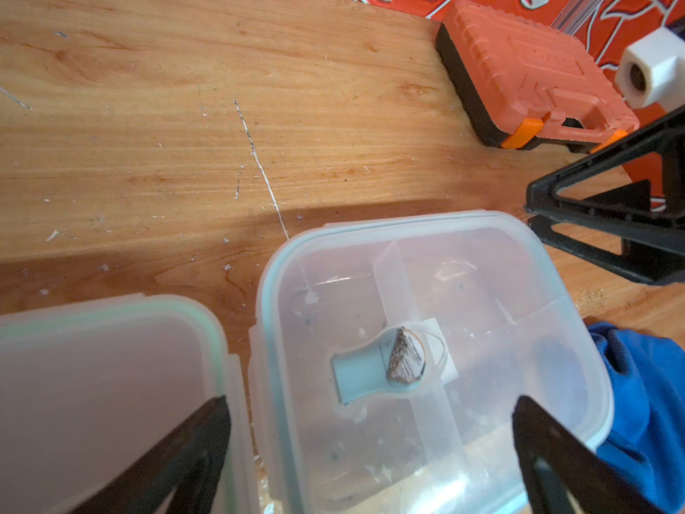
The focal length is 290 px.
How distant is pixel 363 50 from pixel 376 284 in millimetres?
278

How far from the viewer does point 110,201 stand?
193 millimetres

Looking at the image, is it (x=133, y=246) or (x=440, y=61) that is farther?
(x=440, y=61)

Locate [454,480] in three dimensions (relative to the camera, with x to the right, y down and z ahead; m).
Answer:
(0.072, 0.132, 0.181)

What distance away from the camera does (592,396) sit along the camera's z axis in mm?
173

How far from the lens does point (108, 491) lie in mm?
66

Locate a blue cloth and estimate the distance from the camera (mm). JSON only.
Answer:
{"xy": [669, 399], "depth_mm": 213}

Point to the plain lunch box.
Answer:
(81, 378)

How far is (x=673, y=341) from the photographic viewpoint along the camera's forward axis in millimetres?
267

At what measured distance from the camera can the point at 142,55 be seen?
0.244 meters

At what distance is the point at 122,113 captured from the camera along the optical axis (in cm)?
21.9

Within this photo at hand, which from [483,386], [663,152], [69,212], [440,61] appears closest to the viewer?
[663,152]

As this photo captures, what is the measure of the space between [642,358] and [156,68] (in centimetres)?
46.9

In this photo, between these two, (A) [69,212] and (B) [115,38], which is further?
(B) [115,38]

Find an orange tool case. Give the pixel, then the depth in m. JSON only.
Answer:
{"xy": [527, 76], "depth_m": 0.320}

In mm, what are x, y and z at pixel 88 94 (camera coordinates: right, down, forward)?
(-181, -110, 218)

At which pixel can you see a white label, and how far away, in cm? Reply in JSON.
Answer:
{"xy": [442, 356], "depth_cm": 21.3}

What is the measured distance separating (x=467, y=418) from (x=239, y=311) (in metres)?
0.171

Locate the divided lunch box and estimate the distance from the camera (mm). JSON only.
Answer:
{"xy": [460, 311], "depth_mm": 234}

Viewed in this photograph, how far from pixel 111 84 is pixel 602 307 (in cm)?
48.2

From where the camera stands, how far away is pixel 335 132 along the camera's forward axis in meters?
0.273

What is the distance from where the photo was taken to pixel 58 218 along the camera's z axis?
18.1 centimetres
